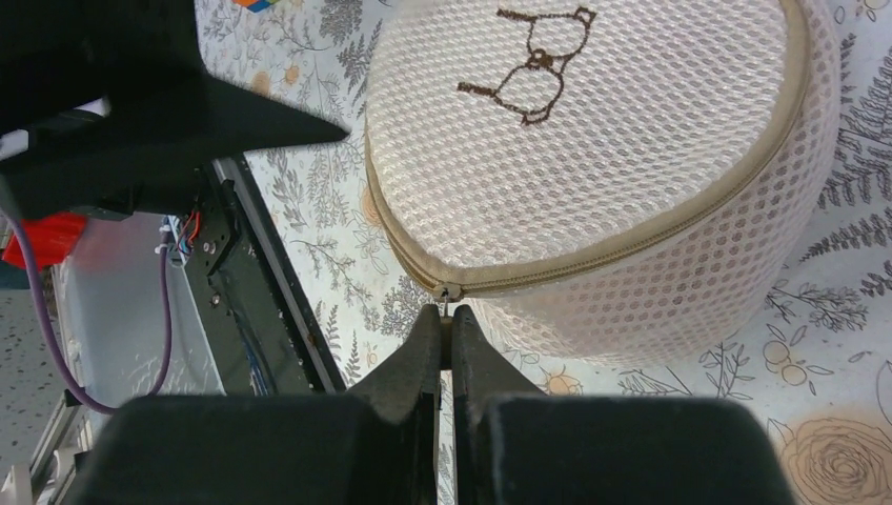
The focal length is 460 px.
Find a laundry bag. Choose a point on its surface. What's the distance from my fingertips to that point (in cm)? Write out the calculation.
Where the fingertips would meet: at (447, 313), depth ≈ 14.9 cm
Laundry bag: at (602, 132), depth ≈ 14.9 cm
Ahead = object depth - fingertip depth = 14.9 - 14.9 = 0.0 cm
Right of the fingertips ≈ 5.1 cm
Down from the fingertips ≈ -5.9 cm
Distance = sqrt(ahead^2 + right^2 + down^2) = sqrt(0.0^2 + 5.1^2 + (-5.9)^2) = 7.8 cm
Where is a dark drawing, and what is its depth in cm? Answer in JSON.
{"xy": [865, 234], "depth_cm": 17.5}
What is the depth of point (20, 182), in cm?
14.5
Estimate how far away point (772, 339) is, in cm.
19.1
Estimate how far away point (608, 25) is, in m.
0.164
